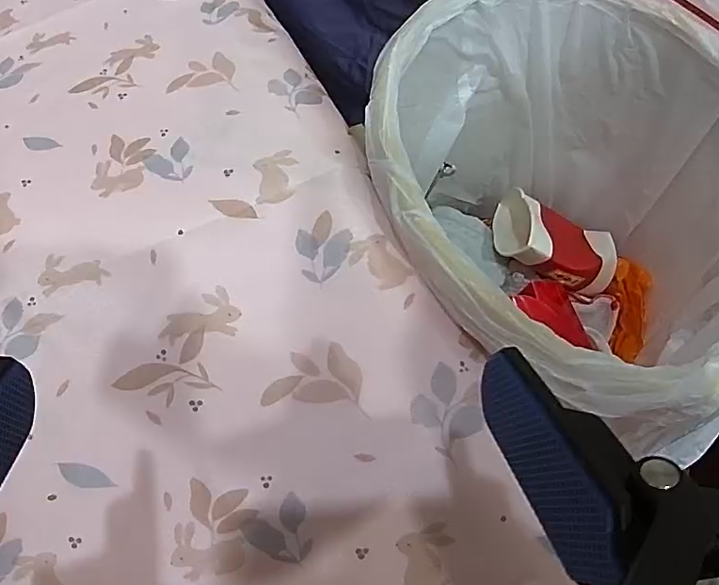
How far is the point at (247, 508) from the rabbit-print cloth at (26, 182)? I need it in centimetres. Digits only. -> 16.9
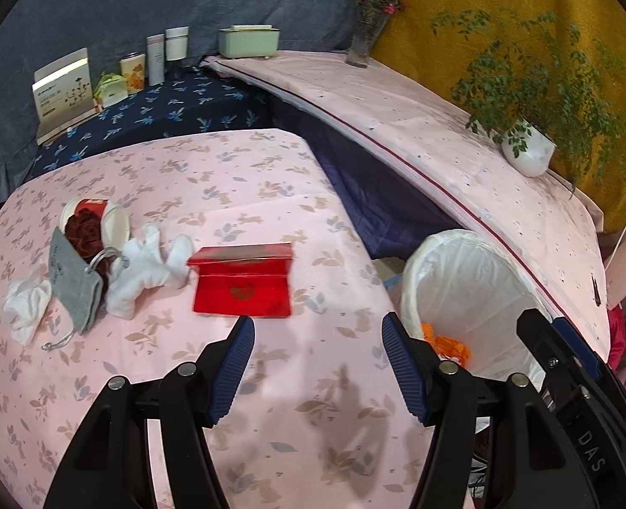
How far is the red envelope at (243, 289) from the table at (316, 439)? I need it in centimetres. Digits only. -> 14.8
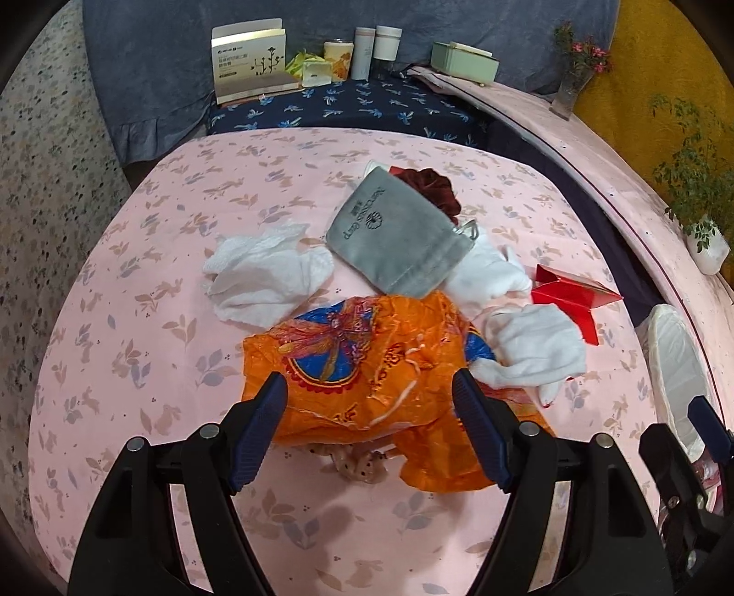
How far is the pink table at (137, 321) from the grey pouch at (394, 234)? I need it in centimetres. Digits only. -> 22.7
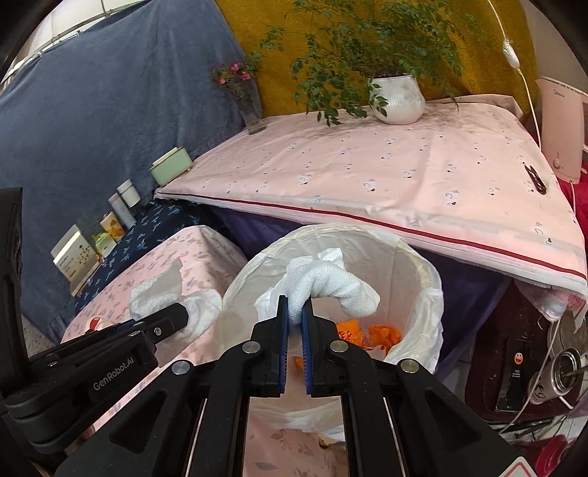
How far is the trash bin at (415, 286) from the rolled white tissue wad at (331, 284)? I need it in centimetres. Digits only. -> 15.8
